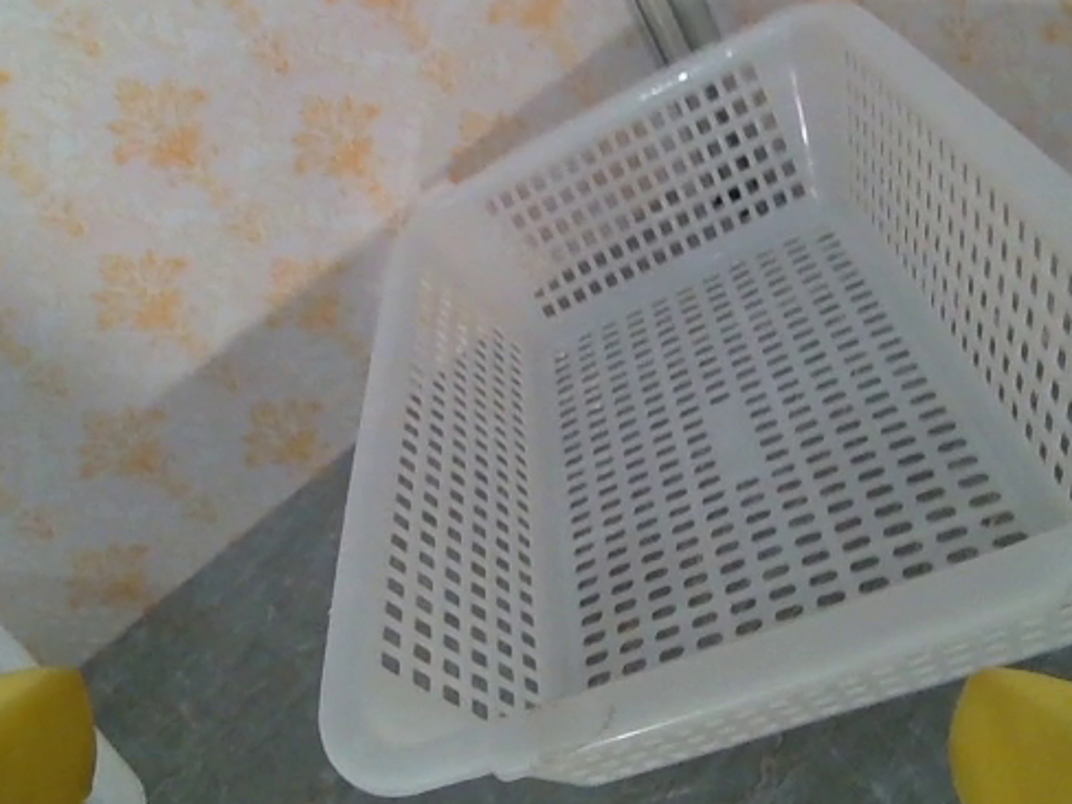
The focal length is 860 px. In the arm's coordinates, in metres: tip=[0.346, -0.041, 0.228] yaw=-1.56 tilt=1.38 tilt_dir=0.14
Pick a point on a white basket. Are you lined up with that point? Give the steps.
White basket: at (787, 409)
Going straight down, the gripper lands: below the picture
Offset right in the picture ≈ 0.015 m
Offset up in the picture ≈ 0.242 m
Picture right, in the arm's axes = (cos(yaw), sin(yaw)) = (cos(-1.56), sin(-1.56)) = (0.011, -1.000)
Picture up, in the arm's axes = (-sin(yaw), cos(yaw)) = (1.000, 0.011)
Move = offset right × picture right + offset up × picture up = 0.015 × (0.011, -1.000) + 0.242 × (1.000, 0.011) = (0.242, -0.012) m
New position = tip + move = (0.346, -0.041) + (0.242, -0.012) = (0.588, -0.053) m
Distance to move = √(0.242² + (-0.012)²) = 0.242 m
Lined up (within 0.02 m)? 0.242 ≥ 0.02, so no
